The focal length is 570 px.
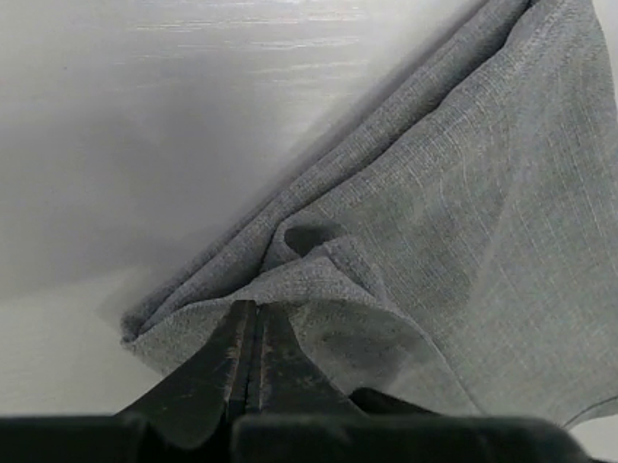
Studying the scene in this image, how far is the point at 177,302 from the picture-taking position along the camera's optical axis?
0.548 feet

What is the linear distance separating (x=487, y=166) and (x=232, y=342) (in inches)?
4.28

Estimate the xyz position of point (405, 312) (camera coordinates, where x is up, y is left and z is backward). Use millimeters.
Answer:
(-28, -33, -195)

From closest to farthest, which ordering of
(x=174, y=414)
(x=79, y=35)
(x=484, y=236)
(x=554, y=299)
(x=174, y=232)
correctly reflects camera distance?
1. (x=174, y=414)
2. (x=79, y=35)
3. (x=174, y=232)
4. (x=484, y=236)
5. (x=554, y=299)

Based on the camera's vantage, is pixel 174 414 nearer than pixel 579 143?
Yes

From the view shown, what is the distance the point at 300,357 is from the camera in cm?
10.2

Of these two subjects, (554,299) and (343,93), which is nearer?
(343,93)

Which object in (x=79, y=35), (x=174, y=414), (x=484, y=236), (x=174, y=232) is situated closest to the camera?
(x=174, y=414)

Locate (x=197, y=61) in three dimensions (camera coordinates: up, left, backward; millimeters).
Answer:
(43, 28, -144)

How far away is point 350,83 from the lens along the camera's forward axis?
168 millimetres

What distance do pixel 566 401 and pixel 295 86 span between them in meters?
0.211

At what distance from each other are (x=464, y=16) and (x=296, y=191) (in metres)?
0.074

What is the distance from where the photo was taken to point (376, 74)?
0.562ft

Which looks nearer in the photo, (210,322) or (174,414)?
(174,414)

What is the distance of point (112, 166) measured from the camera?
0.145 meters

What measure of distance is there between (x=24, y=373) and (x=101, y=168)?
65mm

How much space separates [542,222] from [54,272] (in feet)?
0.549

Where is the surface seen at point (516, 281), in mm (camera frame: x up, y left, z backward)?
(-19, -79, -220)

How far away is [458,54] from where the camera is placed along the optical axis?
0.178m

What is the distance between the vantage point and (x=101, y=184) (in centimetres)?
14.5

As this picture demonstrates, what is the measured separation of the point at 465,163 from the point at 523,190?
0.036 m

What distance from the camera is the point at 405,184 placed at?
0.168 m

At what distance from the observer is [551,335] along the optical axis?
0.245 metres
